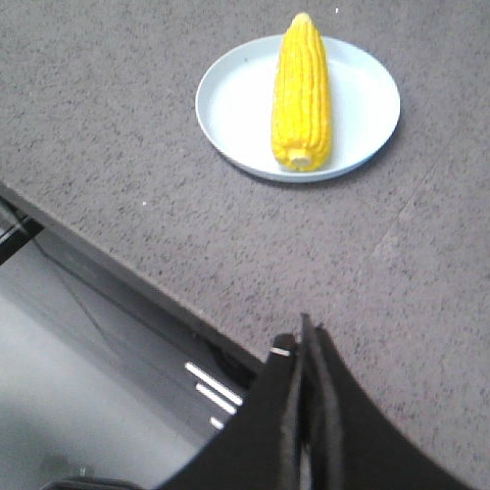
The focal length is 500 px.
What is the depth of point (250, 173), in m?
0.431
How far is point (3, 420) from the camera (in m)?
1.139
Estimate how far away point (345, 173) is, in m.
0.434
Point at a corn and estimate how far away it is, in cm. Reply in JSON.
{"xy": [301, 92], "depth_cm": 41.8}
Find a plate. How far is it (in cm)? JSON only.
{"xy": [237, 102], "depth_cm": 47.6}
